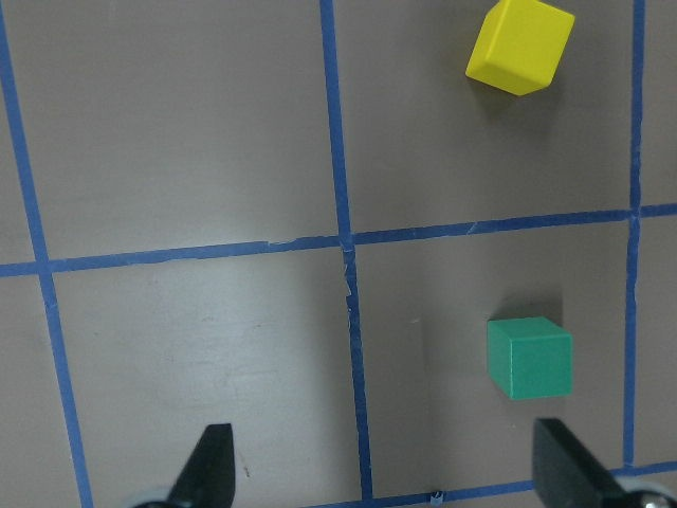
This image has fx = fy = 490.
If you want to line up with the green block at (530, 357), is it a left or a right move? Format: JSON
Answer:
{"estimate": "right"}
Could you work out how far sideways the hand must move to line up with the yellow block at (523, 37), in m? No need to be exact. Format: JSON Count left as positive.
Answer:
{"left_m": -0.11}
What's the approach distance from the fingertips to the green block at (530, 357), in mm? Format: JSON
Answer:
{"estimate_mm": 204}
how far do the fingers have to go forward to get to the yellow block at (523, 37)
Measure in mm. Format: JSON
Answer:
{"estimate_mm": 193}
